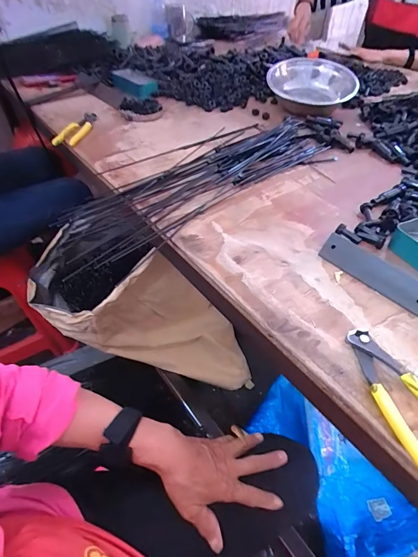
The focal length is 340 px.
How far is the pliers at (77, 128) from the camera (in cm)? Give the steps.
Edges: (55, 146), (93, 113)
Actual size across the view ≈ 11.1 cm
Size in pixels = sqrt((93 - 55)^2 + (146 - 113)^2) = 50 px
Depth = focal length * actual size / size in pixels = 340 * 11.1 / 50 = 75.5 cm
